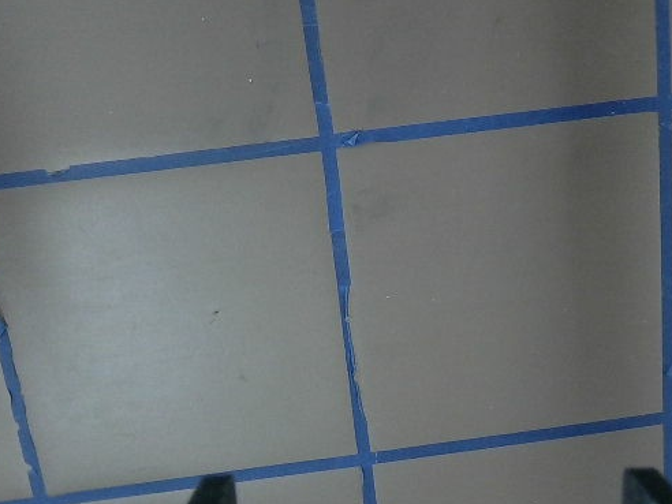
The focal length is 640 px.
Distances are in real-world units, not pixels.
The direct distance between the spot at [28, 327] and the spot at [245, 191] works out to 18.3 centimeters.
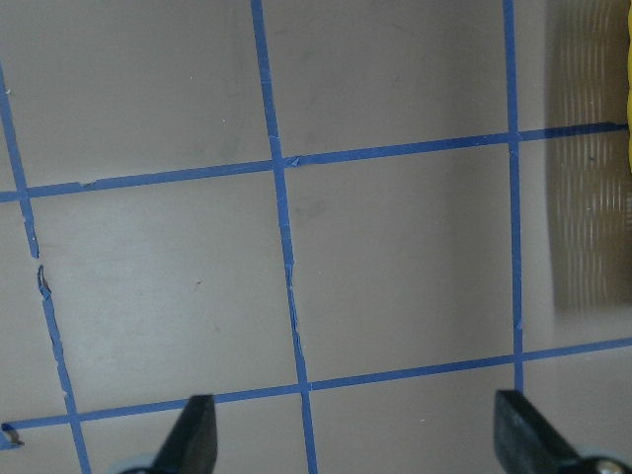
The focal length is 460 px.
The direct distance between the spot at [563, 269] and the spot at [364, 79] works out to 29.0 centimeters.
